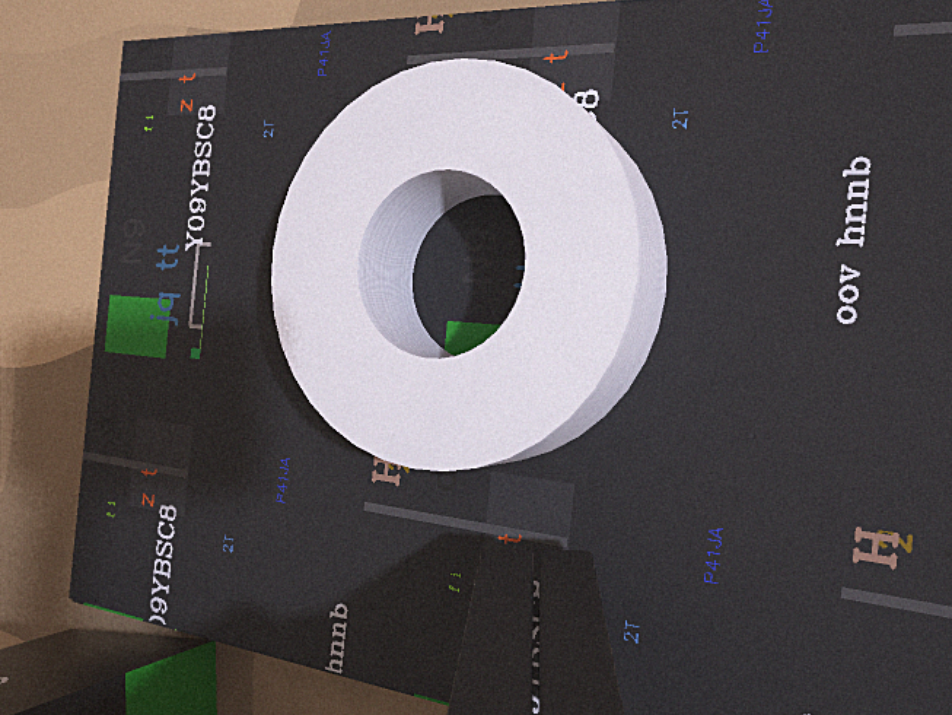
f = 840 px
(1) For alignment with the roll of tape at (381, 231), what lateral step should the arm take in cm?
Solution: It comes to 2.8 centimeters left.
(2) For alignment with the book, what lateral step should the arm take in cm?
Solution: It comes to 3.7 centimeters right.
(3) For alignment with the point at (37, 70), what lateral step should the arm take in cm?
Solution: It comes to 13.3 centimeters left.
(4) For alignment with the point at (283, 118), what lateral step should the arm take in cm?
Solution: It comes to 5.4 centimeters left.
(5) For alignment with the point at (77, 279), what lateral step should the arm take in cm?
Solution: It comes to 11.7 centimeters left.
